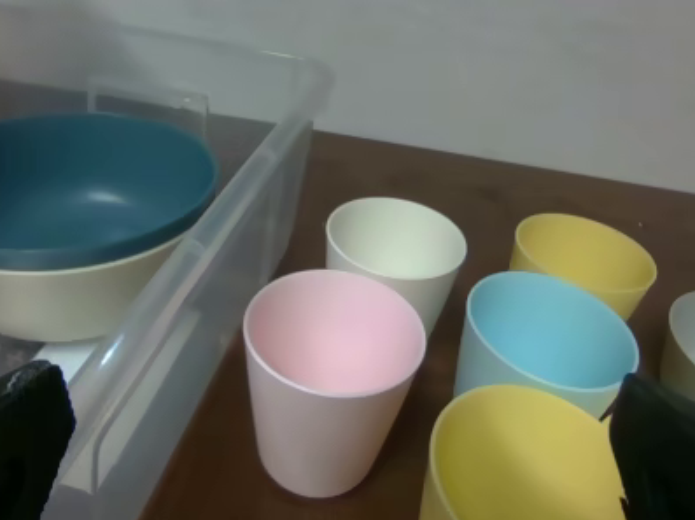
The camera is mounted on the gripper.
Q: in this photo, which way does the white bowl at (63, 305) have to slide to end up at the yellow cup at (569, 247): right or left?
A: Right.
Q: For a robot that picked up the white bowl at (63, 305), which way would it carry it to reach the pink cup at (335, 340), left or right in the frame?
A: Right.
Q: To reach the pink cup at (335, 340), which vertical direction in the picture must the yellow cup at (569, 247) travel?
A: Down.
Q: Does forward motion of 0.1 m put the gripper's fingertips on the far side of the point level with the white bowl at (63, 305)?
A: No.
